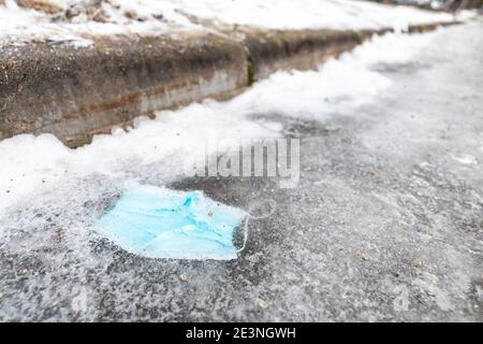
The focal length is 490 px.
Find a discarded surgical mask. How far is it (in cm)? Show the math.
Location: (172, 224)
Edge pixels: (102, 217), (246, 233)
Span in pixels = sqrt((246 - 102)**2 + (233 - 217)**2) = 145 px
Real span ~ 16.5 cm
Depth = focal length * real span / span in pixels = 490 * 16.5 / 145 = 55.8 cm
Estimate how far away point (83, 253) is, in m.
0.51
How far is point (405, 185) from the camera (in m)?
0.65
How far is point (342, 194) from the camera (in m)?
0.63
